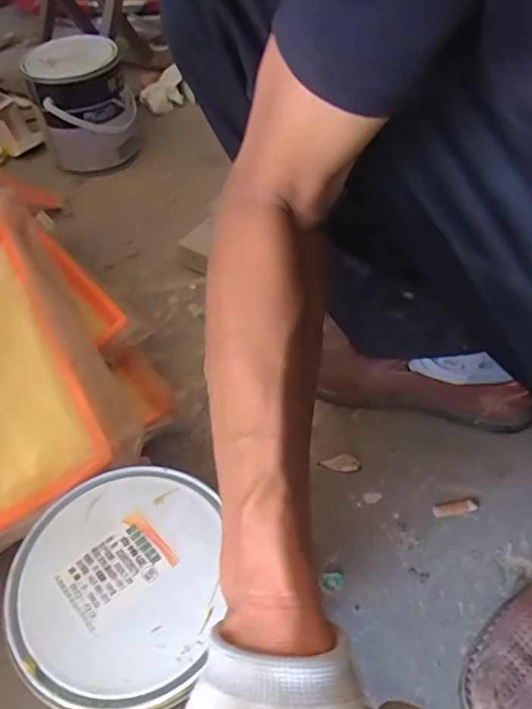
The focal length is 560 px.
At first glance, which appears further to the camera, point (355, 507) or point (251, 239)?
point (355, 507)

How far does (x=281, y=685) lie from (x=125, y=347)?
1.395ft

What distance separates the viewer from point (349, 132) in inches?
11.64

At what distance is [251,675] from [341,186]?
0.275 m

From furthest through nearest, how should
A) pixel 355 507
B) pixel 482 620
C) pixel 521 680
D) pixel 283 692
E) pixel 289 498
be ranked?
pixel 355 507 → pixel 482 620 → pixel 521 680 → pixel 289 498 → pixel 283 692

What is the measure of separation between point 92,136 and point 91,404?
64.7cm

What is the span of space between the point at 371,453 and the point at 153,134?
0.774 meters

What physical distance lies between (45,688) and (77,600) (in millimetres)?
50

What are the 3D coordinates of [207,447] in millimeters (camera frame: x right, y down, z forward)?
(-64, 100, 597)

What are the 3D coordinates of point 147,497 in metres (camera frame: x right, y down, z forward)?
(-0.083, 0.099, 0.381)

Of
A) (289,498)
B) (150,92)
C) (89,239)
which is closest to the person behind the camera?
(289,498)

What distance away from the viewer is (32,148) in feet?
3.404

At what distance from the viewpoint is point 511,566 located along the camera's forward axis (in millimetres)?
502

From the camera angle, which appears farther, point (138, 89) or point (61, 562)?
point (138, 89)

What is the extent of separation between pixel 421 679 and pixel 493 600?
9.5cm

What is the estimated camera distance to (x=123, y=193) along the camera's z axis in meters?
0.938

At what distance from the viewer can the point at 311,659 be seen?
25.1 centimetres

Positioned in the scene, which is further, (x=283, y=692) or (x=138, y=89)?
(x=138, y=89)

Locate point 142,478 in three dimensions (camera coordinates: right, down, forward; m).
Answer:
(-0.089, 0.089, 0.390)

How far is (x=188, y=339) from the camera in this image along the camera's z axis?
2.271 ft

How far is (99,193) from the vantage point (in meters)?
0.941

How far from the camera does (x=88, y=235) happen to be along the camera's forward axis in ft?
2.812

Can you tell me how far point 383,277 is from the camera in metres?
0.502
